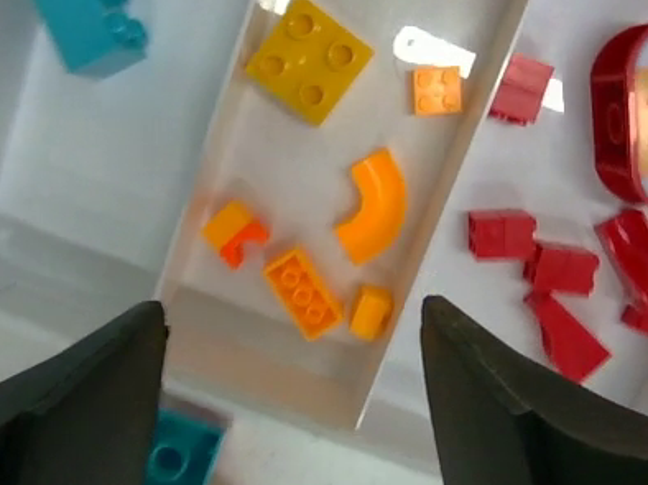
Judging by the picture, is the teal lego seen at [79, 0] right of the gripper or left of it?
Answer:
left
So, are my fingers currently left of the teal square brick seen at [186, 446]? Yes or no?
Answer:
no
Assuming the teal square brick seen at [186, 446] stays put, should the teal lego seen at [79, 0] be carried down or up in the picture to reach it?
Answer:
down
If the gripper moves 9.4 inches straight forward, do its fingertips overshoot the position level with the teal lego seen at [79, 0]? Yes or no?
Answer:
yes
